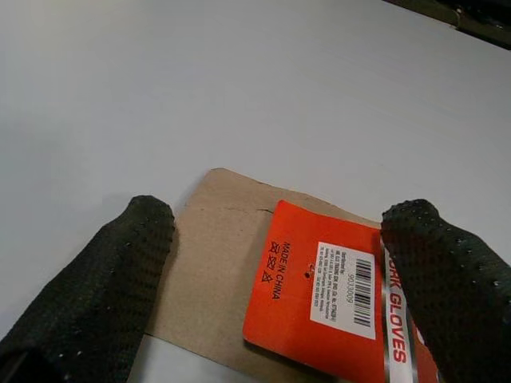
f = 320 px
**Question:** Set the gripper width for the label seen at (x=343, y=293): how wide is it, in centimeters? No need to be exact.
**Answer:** About 2 centimeters.

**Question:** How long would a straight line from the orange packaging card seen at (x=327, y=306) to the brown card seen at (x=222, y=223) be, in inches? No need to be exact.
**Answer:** About 2 inches.

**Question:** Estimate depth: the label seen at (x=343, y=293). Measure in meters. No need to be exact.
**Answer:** About 0.10 meters.

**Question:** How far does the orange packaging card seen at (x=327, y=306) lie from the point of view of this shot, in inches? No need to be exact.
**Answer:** About 4 inches.

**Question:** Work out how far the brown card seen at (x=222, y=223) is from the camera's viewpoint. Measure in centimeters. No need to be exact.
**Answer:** About 12 centimeters.

